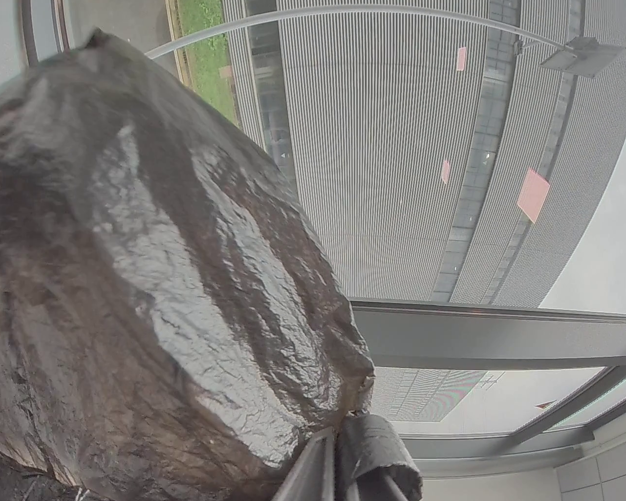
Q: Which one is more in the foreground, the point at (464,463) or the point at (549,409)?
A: point at (549,409)
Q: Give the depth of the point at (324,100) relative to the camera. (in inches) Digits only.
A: 18.0
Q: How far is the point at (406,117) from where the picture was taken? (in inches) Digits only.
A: 18.6
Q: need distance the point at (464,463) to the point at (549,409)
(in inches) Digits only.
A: 32.9
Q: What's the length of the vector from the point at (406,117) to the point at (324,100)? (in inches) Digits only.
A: 6.4
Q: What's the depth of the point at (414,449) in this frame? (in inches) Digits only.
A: 56.2
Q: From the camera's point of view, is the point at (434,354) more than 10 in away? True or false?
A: true
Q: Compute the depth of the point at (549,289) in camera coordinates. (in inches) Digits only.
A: 26.1
